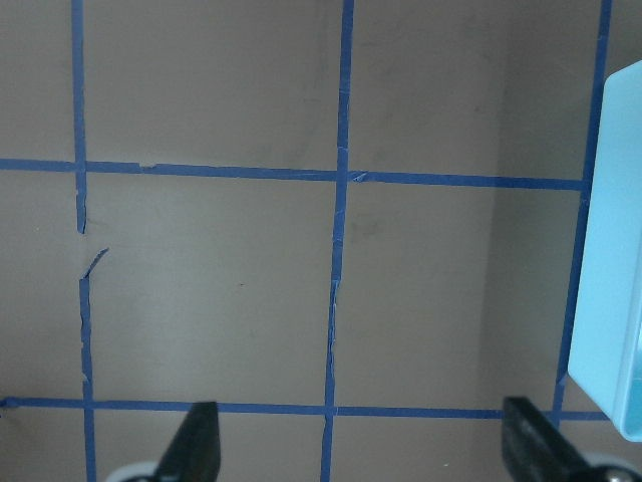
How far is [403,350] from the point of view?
471mm

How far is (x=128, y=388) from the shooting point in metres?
0.471

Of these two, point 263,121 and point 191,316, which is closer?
point 263,121

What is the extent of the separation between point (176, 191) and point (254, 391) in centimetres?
21.5

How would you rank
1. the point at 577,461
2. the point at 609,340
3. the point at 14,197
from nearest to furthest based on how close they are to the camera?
the point at 577,461 → the point at 609,340 → the point at 14,197

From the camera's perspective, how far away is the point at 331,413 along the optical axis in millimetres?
480

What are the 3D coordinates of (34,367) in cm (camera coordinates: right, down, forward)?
(-29.5, 13.0, 46.5)

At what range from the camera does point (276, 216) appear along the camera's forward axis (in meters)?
0.446

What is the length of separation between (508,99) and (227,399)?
40.3 cm

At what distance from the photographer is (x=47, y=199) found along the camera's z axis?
43.9 centimetres

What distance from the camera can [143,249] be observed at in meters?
0.449

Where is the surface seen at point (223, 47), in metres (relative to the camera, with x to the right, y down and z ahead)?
(-0.094, -0.172, 0.421)

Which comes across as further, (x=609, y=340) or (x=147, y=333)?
(x=147, y=333)

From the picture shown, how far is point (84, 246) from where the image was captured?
1.467 ft

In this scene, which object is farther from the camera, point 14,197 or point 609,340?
point 14,197

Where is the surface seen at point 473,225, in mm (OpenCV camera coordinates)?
(143, -12, 452)

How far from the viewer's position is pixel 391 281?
45.9cm

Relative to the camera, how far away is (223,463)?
48.7cm

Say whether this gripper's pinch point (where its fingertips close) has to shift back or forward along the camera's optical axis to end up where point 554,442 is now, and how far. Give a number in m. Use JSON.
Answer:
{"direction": "back", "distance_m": 0.043}

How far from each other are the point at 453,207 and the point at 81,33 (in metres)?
0.378

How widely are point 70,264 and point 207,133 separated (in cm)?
18.5

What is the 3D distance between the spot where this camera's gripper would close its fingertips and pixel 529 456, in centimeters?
5.6

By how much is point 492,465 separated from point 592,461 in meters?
0.110

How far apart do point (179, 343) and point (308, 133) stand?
24.5cm

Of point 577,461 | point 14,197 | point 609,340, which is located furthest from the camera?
point 14,197

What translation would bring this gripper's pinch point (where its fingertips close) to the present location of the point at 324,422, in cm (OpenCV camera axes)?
(-1.3, 13.1, 32.2)

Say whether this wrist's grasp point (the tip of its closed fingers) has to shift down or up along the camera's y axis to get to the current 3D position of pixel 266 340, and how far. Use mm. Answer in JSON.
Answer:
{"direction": "down", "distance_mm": 43}
